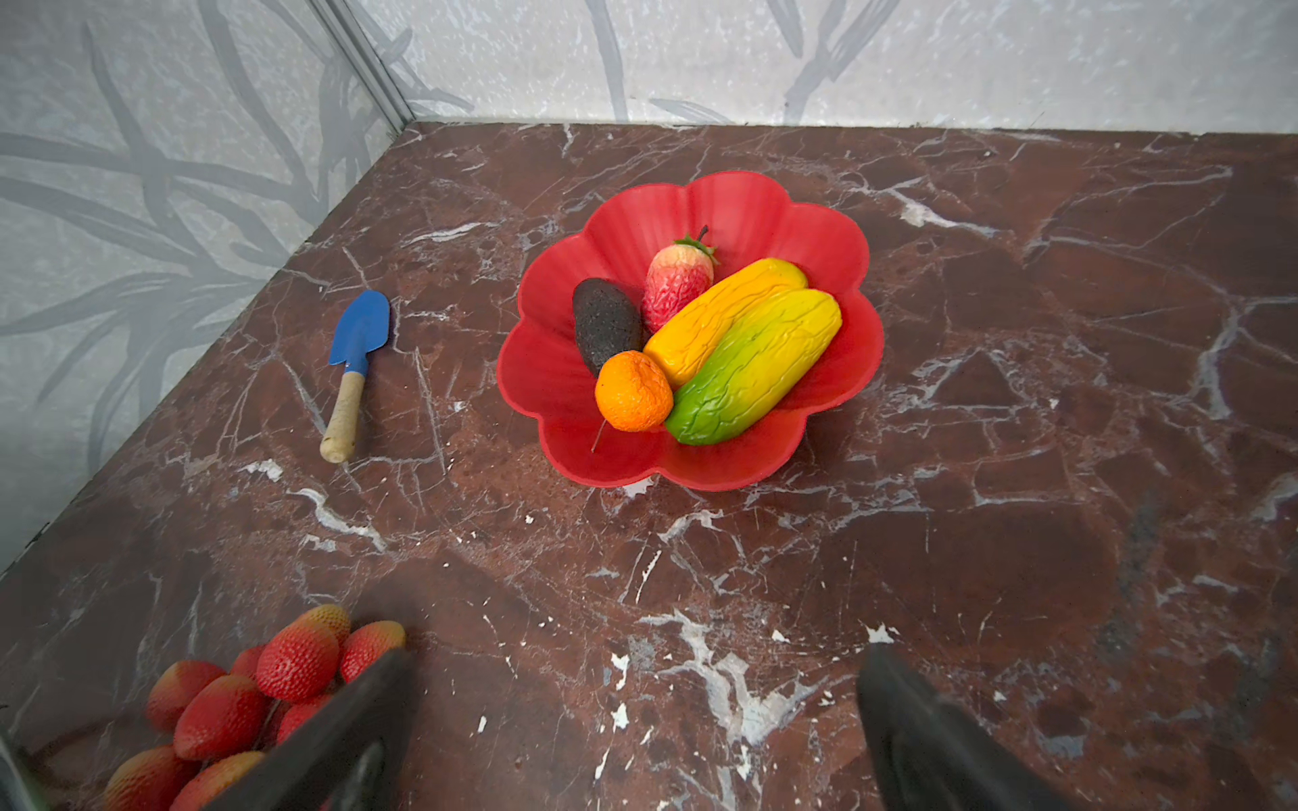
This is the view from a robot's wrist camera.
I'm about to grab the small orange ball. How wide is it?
46 mm
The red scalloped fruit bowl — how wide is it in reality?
246 mm
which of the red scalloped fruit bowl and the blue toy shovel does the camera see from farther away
the blue toy shovel
